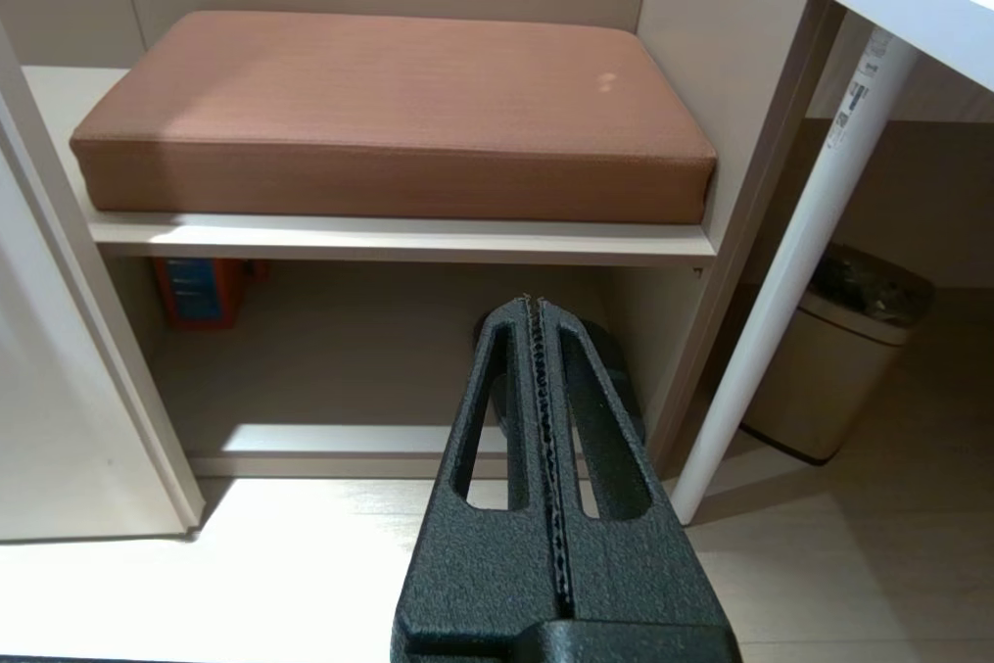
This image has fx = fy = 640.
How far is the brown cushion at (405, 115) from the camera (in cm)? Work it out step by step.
Physical size ~ 67.5 cm
Edge pixels: (94, 108), (693, 122)
Apparent size = sqrt((693 - 94)**2 + (122 - 108)**2) = 599 px
Distance from the camera = focal length * physical size / apparent size = 640 * 67.5 / 599 = 72.1 cm
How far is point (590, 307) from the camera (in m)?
1.159
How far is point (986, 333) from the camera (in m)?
1.290
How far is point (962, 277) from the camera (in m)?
1.407
